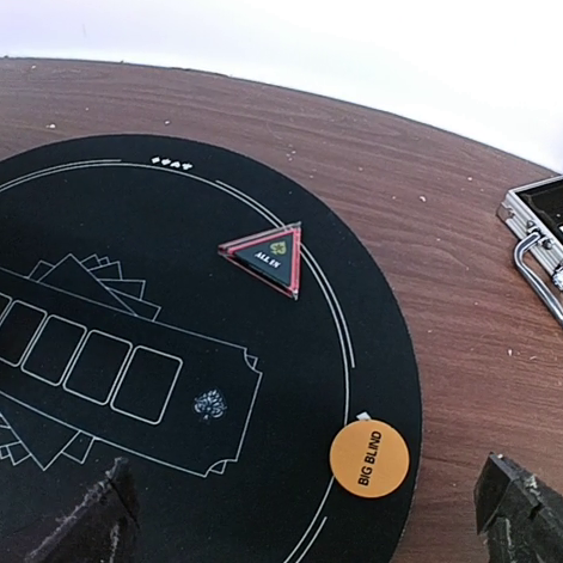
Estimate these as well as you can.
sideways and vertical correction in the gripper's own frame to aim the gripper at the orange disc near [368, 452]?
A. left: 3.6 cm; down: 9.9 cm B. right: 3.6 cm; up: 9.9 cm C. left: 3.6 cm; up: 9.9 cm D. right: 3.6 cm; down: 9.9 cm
D.
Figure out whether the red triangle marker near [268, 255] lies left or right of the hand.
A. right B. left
B.
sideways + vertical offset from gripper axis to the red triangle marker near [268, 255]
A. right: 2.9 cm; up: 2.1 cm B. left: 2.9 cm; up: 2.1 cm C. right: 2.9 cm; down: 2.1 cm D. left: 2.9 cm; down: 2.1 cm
D.
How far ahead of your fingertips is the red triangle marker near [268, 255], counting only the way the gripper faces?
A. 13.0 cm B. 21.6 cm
B.
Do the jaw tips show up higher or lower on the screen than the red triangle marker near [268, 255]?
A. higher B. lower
B.
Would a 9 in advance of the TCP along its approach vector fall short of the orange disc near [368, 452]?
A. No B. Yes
A.
